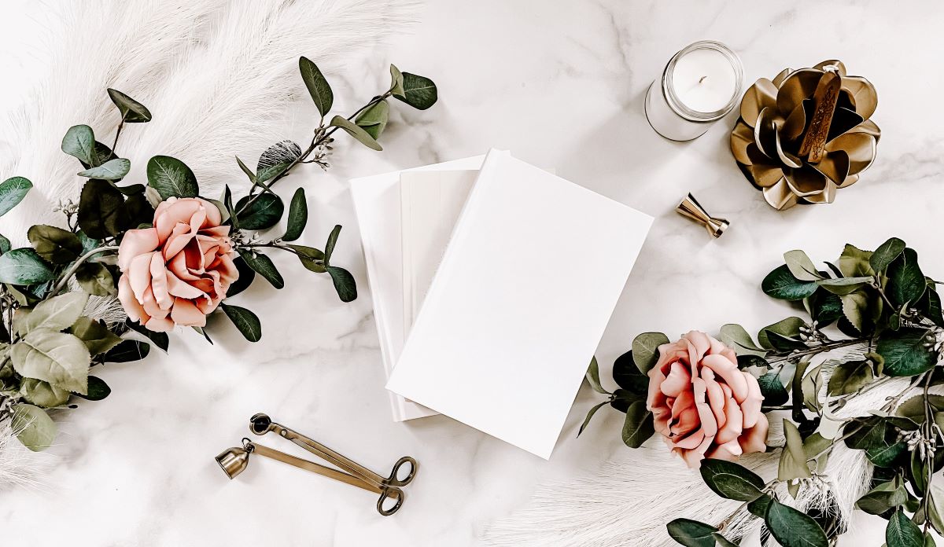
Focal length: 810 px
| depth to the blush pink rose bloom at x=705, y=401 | 61 centimetres |
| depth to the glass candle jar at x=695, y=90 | 71 centimetres |
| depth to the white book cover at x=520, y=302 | 68 centimetres |
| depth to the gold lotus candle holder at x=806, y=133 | 70 centimetres |
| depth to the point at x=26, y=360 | 59 centimetres |
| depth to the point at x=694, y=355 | 62 centimetres |
